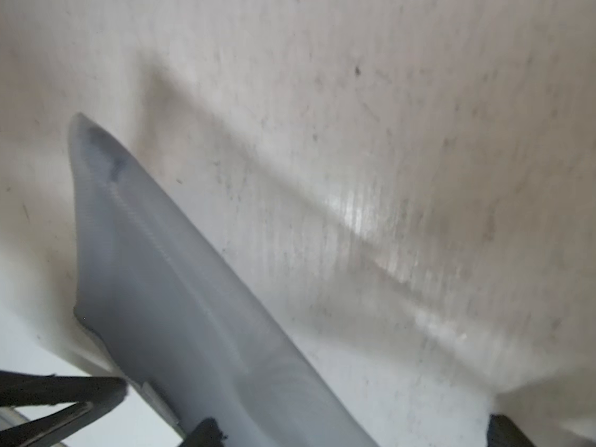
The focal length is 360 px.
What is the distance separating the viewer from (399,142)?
0.081 metres

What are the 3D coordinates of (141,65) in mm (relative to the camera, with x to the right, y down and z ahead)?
(-44, -42, 111)

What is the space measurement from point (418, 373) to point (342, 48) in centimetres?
8.4

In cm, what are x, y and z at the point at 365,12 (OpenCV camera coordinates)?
(1.5, -4.2, 7.6)

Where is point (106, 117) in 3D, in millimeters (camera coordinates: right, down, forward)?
(-60, -32, 126)

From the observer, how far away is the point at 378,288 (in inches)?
3.81

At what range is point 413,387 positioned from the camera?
0.333ft

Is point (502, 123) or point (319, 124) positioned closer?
point (502, 123)

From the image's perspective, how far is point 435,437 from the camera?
0.337 ft

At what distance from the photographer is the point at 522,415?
3.37 inches

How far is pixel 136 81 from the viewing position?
114 mm

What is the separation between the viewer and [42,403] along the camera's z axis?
18.8 centimetres

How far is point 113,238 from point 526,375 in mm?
148

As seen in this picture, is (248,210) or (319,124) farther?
(248,210)

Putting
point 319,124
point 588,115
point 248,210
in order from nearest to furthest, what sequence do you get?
point 588,115 < point 319,124 < point 248,210

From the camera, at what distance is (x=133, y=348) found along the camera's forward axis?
0.173 meters

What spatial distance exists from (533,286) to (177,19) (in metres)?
0.108

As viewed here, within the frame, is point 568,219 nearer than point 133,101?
Yes

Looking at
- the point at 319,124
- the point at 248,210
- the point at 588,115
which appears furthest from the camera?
the point at 248,210

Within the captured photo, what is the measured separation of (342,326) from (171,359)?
0.089 metres

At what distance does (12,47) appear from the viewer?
140 mm
